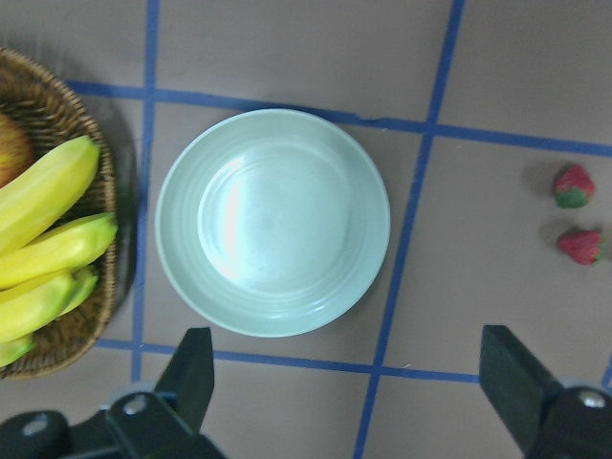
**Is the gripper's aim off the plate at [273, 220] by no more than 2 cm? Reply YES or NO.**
NO

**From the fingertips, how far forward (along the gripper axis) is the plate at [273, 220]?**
0.238 m from the fingertips.

